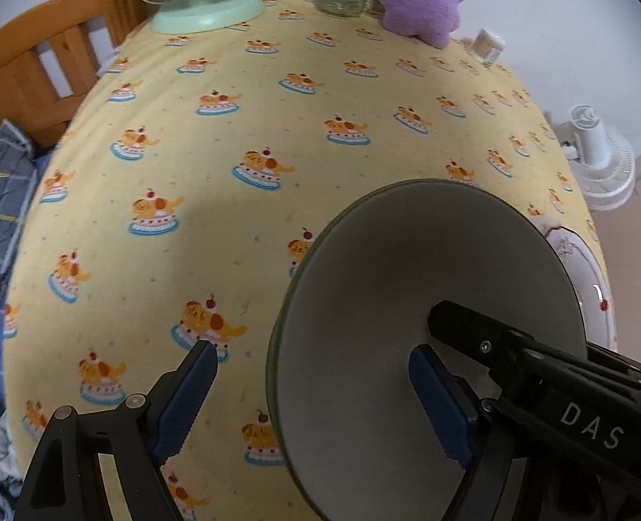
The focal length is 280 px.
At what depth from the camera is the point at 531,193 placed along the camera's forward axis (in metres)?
0.257

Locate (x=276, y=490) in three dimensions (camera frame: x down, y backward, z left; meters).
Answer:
(0.137, -0.125, 0.025)

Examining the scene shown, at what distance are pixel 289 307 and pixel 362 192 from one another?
0.495 ft

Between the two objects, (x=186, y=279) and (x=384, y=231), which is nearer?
(x=384, y=231)

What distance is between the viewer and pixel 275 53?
0.811 feet

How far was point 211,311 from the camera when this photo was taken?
0.508 feet

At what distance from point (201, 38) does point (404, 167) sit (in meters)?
0.290

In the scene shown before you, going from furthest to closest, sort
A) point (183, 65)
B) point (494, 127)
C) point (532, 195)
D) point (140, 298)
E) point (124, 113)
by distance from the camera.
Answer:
point (494, 127)
point (532, 195)
point (183, 65)
point (124, 113)
point (140, 298)

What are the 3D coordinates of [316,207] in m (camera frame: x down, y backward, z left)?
(-0.036, -0.191, 0.003)

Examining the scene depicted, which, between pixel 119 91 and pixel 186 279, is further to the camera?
pixel 119 91

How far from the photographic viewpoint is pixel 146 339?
0.140 metres

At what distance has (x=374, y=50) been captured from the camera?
28.8 cm

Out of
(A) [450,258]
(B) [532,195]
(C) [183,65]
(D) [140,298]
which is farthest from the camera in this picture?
(B) [532,195]

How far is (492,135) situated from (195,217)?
0.338 m

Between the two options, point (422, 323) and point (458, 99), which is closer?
point (422, 323)

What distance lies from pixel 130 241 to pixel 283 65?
226 millimetres

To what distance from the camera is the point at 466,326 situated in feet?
0.343

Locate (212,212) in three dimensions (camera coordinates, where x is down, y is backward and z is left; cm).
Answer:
(-3.2, -17.4, 7.1)

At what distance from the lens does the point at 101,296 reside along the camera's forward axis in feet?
0.461

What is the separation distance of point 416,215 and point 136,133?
22.7 cm

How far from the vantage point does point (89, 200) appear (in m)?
0.157

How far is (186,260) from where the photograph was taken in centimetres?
16.1

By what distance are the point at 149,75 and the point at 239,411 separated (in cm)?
31.7
